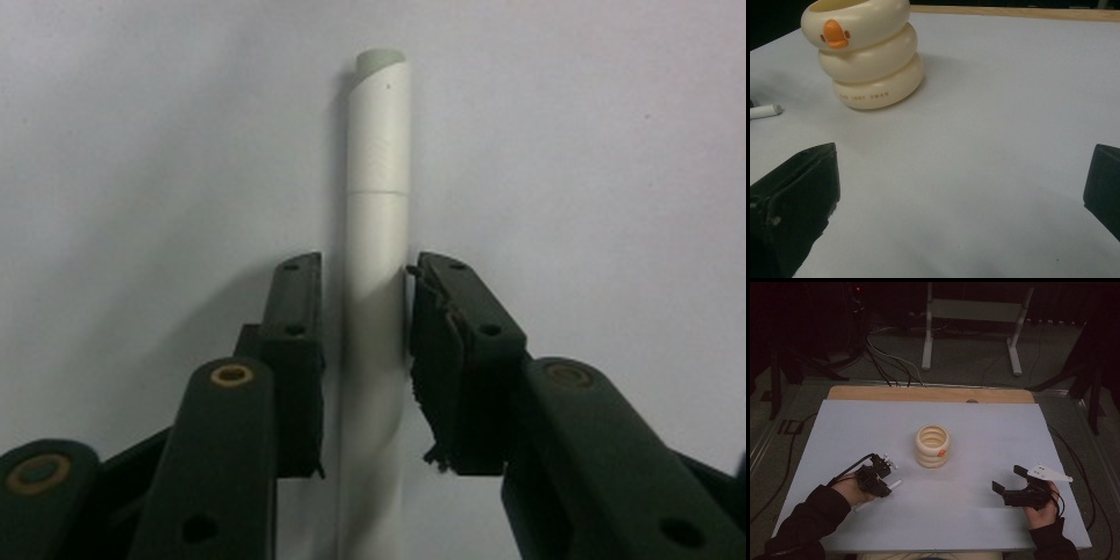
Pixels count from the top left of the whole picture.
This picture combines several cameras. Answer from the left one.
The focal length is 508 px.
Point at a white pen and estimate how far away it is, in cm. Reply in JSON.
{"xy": [376, 220], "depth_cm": 9.7}
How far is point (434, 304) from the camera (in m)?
0.08
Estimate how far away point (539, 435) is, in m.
0.06
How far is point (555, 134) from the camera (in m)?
0.11
